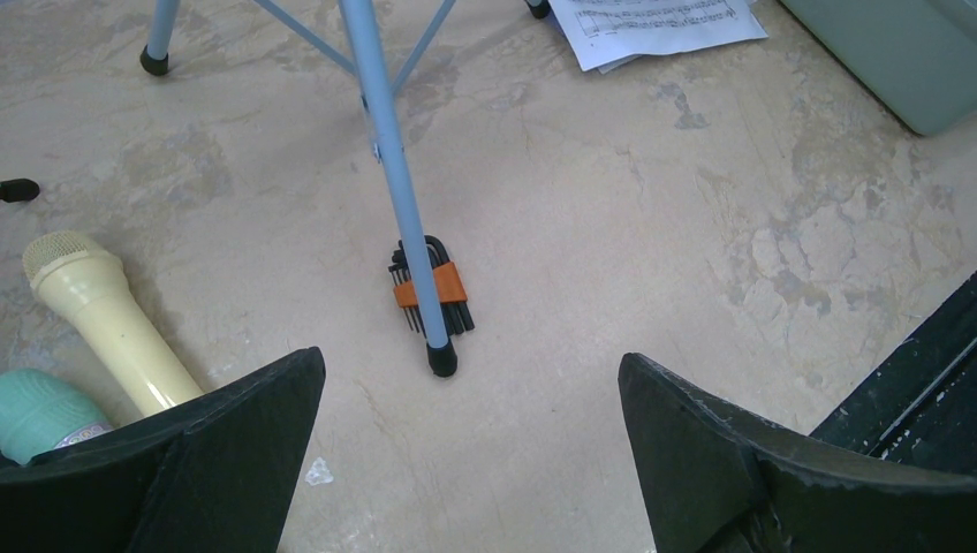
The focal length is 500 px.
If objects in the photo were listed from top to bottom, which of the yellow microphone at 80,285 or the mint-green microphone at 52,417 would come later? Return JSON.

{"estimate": "the mint-green microphone"}

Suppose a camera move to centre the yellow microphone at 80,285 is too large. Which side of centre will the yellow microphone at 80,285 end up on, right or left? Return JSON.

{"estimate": "right"}

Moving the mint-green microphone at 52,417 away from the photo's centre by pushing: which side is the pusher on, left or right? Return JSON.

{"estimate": "right"}

